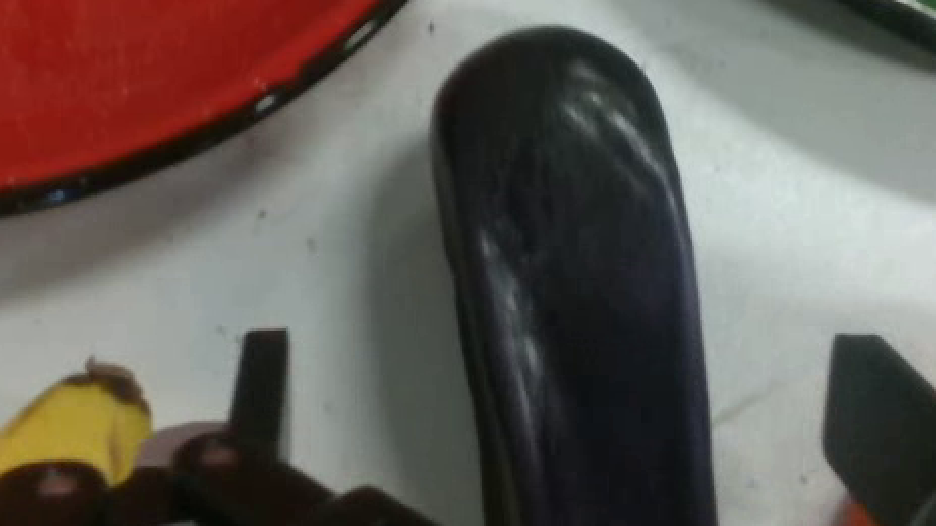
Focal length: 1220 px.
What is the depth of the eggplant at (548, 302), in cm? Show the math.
Physical size: about 3.7 cm
Endpoints: (459, 316), (697, 280)
Size in pixels = sqrt((697 - 459)^2 + (316 - 280)^2) = 241 px
Depth = focal length * physical size / size in pixels = 1220 * 3.7 / 241 = 18.7 cm
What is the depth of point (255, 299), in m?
0.231
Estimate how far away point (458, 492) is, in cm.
22.1
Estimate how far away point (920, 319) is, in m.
0.225
